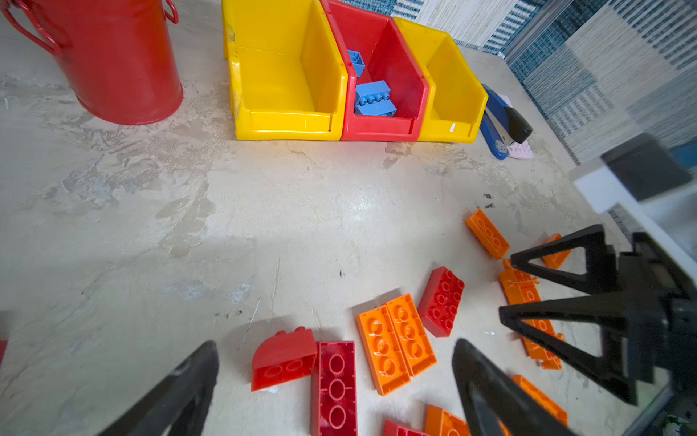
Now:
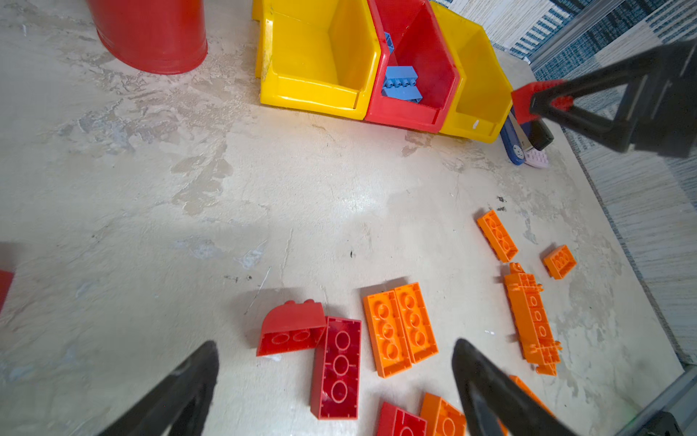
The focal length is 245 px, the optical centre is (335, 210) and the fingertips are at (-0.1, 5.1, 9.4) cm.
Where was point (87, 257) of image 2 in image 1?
[78, 314]
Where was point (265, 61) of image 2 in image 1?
[236, 100]
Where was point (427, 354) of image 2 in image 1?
[426, 365]
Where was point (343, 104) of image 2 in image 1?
[318, 128]
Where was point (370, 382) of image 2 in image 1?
[371, 401]
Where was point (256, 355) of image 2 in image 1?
[251, 390]
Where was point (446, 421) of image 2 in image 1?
[450, 432]
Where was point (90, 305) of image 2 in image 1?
[83, 362]
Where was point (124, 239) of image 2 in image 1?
[113, 291]
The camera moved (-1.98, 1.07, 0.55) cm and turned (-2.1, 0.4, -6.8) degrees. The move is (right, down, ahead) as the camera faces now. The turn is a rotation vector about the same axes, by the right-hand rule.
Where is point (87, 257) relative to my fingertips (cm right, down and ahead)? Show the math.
Match in image 1: (78, 314)
Lens distortion: small
Corrected for the turn = (78, 314) rotated by (2.1, -0.4, 6.8) degrees = (68, 273)
Shift in x = 68 - 87 = -19 px
Pixels from centre = 68 - 335 = -267 px
Depth = (focal length · move right - pixels from centre · move ahead) / shift = (245 · (-1.98) - (-267) · 0.55) / (-19) = (-485.1 - (-146.85)) / (-19) = -338.25 / (-19) = 17.8 cm
Right of the camera = (x - centre x) · depth / focal length = (87 - 335) · 17.8 / 245 = -18.0 cm
Down from the camera = (y - centre y) · depth / focal length = (257 - 210) · 17.8 / 245 = 3.4 cm
From the fingertips = (right, down, depth) - fingertips = (-18.0, 3.4, 17.8) - (-0.1, 5.1, 9.4) = (-17.9, -1.7, 8.4) cm
Between the fingers? no
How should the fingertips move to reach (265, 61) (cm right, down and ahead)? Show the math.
Match in image 1: (236, 100)
Lens distortion: small, but non-square pixels can throw off triangulation
Estimated depth ≈ 22.3 cm
Right of the camera ≈ -6.3 cm
Down from the camera ≈ -12.7 cm
From the fingertips = (right, down, depth) - fingertips = (-6.3, -12.7, 22.3) - (-0.1, 5.1, 9.4) = (-6.2, -17.8, 12.9) cm
Between the fingers? no
